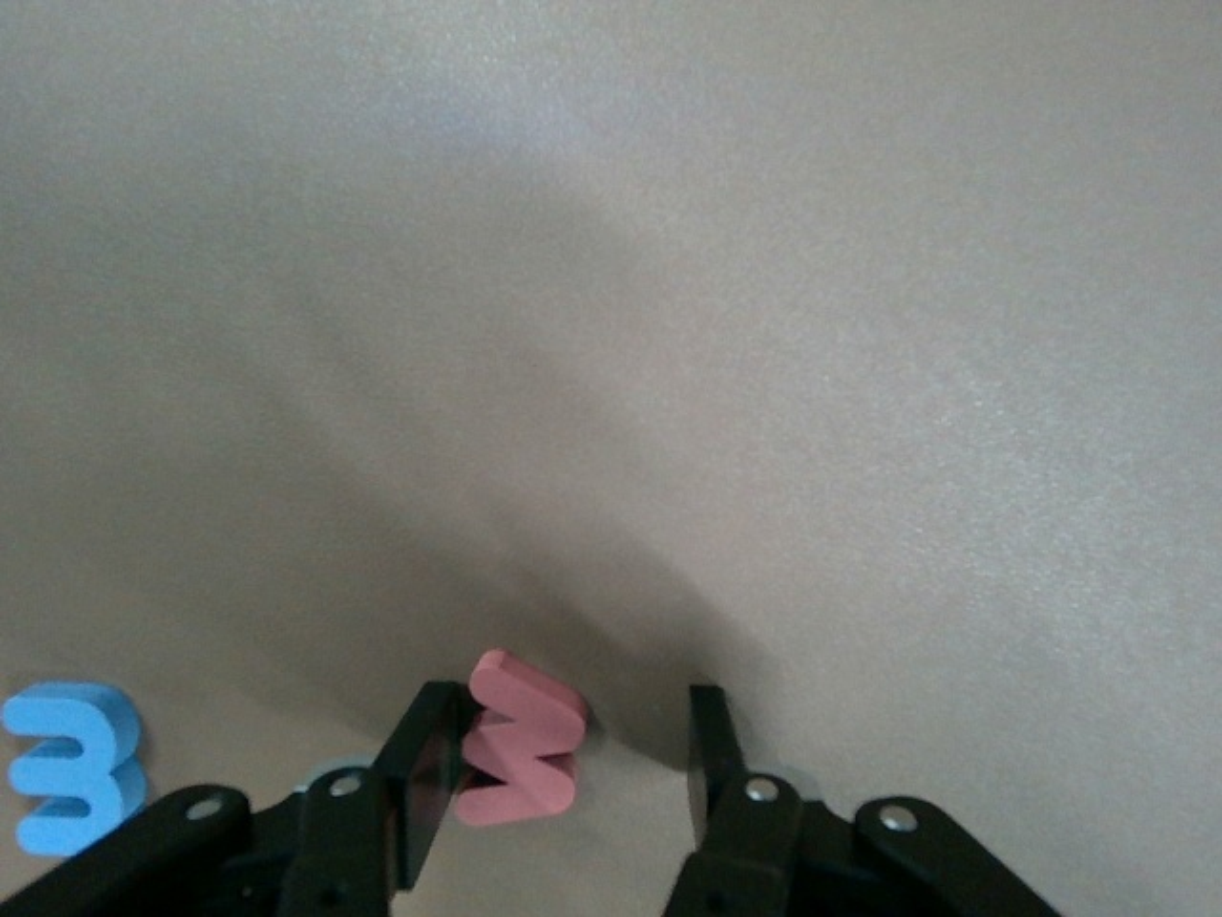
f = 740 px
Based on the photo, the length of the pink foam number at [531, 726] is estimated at 3.1 cm.
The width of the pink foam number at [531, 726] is 2.2 cm.
